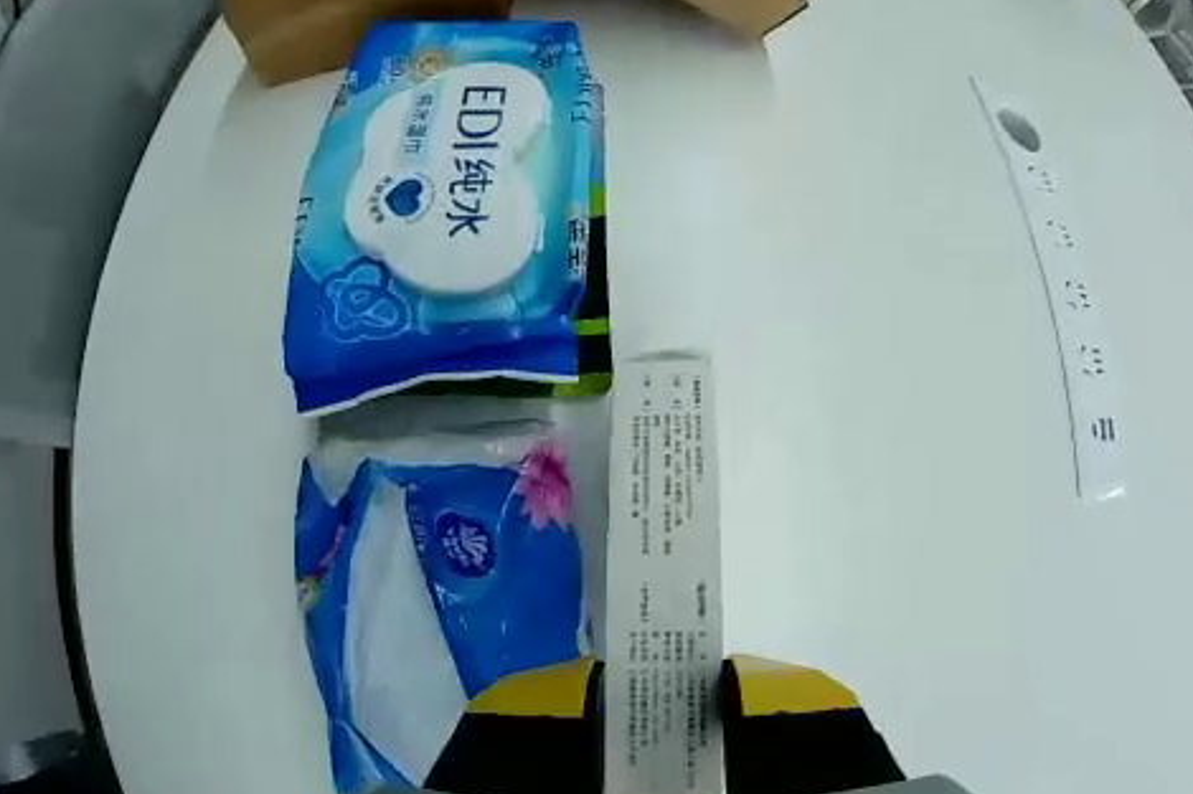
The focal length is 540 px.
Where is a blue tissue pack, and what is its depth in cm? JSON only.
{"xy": [420, 574], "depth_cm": 13.1}
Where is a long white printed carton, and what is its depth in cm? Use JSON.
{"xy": [663, 513], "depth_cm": 13.1}
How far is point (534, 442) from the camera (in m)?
0.162
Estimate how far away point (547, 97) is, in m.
0.180
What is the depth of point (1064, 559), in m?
0.221
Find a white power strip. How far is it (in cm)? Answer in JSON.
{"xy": [1072, 292], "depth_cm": 25.0}
